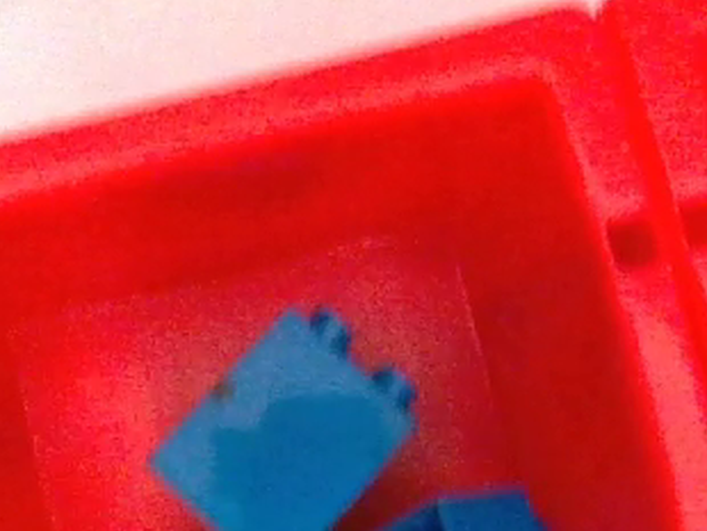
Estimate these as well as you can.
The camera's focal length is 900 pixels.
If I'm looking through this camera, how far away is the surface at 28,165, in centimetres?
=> 11.8 centimetres.
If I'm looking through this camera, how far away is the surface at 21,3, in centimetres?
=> 20.4 centimetres.
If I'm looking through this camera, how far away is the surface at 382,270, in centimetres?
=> 19.3 centimetres.
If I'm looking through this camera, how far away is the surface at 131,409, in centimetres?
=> 18.5 centimetres.
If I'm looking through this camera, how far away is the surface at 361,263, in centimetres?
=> 19.3 centimetres.
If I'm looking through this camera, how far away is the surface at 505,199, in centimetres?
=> 15.3 centimetres.
